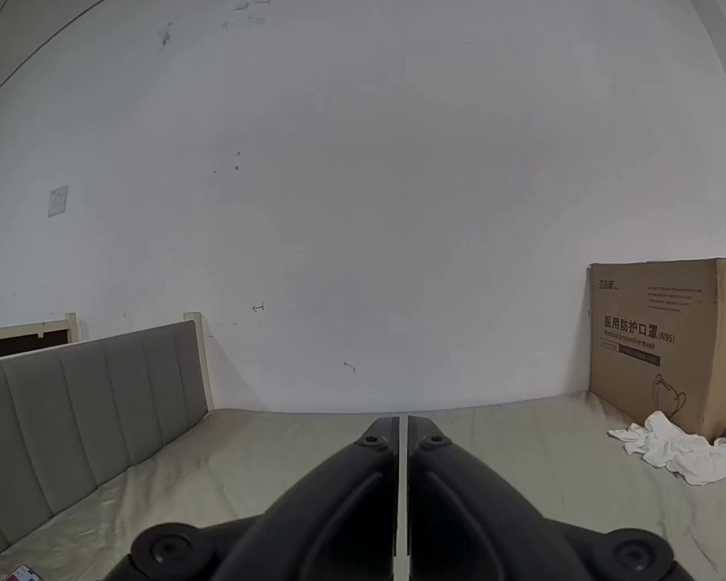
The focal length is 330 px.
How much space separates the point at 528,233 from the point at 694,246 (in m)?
0.919

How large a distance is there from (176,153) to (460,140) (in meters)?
1.190

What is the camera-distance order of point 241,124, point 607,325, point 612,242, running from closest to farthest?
point 607,325
point 612,242
point 241,124

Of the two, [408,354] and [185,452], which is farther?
[408,354]

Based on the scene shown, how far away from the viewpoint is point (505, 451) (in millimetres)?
747

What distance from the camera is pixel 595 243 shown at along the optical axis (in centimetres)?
104.2

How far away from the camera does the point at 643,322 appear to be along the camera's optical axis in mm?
730

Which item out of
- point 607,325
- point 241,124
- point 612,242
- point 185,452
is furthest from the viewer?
point 241,124

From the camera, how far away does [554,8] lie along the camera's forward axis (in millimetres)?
994

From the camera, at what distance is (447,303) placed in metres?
1.121

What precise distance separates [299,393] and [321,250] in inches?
21.21

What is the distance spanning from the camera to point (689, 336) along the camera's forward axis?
0.531 meters

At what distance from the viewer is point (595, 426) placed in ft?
2.488

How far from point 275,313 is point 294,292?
10.8cm

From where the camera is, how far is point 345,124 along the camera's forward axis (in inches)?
44.80

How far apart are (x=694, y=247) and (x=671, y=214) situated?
8.43 inches

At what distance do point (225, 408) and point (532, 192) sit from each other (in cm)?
146.3

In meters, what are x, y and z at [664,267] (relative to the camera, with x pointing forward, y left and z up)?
(0.626, -0.803, 0.055)

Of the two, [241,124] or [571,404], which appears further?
[241,124]

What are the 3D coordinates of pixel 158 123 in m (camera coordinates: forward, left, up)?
(1.235, 0.989, 0.761)

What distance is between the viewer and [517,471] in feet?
2.116

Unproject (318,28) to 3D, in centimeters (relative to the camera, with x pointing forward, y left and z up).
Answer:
(113.7, 23.6, 114.1)

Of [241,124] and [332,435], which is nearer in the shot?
[332,435]
